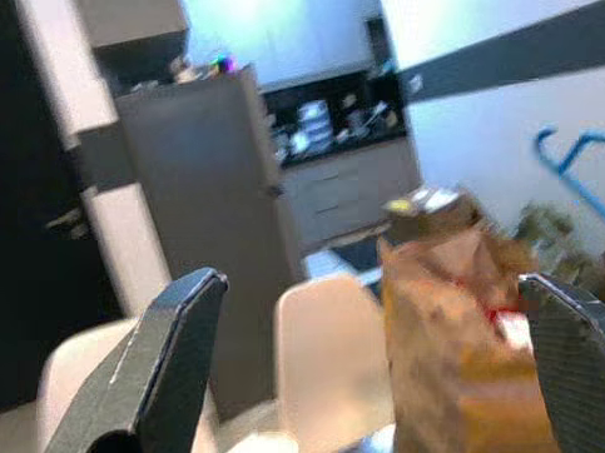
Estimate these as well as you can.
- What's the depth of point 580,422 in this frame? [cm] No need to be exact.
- approximately 8 cm
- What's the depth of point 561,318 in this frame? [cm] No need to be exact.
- approximately 9 cm
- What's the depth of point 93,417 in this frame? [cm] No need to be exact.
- approximately 7 cm
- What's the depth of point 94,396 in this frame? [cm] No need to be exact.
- approximately 7 cm
